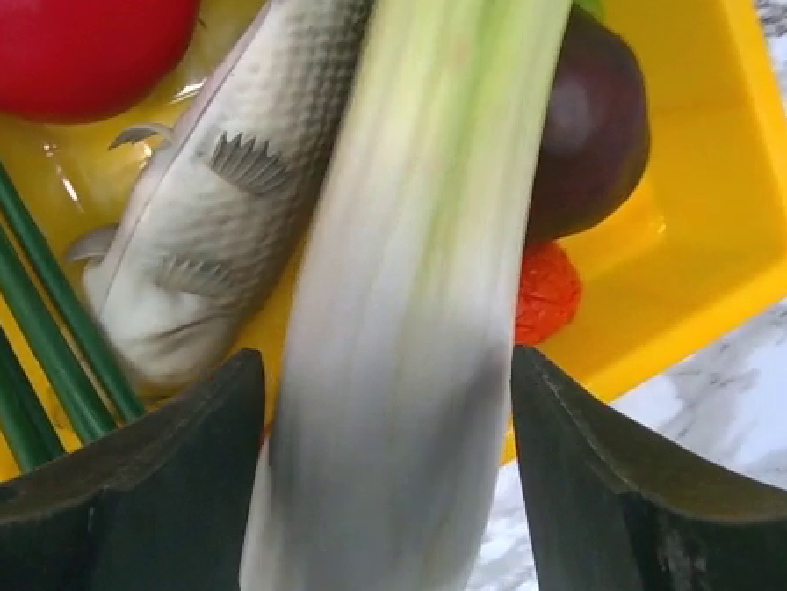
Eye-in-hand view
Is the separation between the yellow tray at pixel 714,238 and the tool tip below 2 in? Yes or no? No.
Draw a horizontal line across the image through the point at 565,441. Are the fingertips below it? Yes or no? No.
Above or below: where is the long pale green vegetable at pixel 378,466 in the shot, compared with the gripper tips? Below.
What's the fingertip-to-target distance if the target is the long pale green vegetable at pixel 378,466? Roughly 1.0 in.
